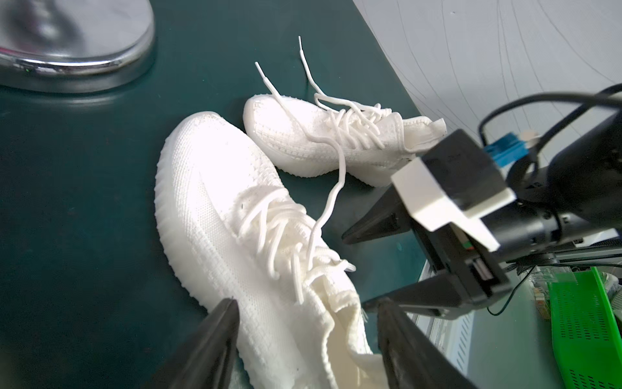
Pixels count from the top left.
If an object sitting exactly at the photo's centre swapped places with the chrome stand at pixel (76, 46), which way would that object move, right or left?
left
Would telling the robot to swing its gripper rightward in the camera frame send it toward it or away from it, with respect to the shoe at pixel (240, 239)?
away from it
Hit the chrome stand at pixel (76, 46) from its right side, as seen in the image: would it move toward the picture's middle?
no
